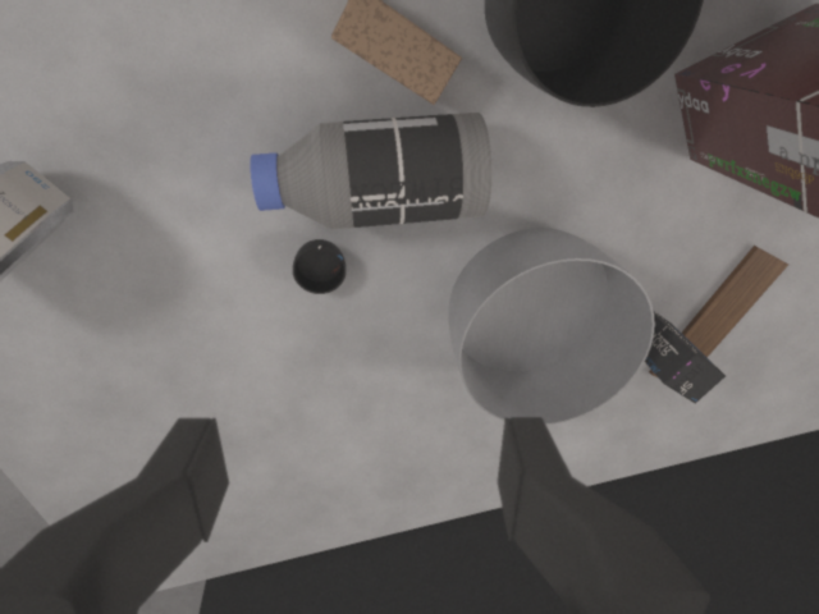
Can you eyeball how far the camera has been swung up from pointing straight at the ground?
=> approx. 31 degrees
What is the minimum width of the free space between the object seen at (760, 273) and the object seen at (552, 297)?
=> approx. 0.070 m
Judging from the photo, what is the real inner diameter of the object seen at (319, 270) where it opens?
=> approx. 0.030 m
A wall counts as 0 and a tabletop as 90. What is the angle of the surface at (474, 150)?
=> approx. 58 degrees
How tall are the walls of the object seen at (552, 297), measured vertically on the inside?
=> approx. 0.055 m
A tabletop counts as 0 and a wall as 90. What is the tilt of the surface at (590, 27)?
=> approx. 0 degrees
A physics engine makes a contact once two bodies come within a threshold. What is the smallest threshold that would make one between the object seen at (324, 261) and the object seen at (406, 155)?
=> approx. 0.022 m
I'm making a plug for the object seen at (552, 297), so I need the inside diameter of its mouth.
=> approx. 0.122 m
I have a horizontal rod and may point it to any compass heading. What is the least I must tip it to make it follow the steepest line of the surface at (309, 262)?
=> approx. 0 degrees
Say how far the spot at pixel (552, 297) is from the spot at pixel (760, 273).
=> approx. 0.157 m
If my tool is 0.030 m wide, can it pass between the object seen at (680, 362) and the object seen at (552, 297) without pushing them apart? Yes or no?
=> no
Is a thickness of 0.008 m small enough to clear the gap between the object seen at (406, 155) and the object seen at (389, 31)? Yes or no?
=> no
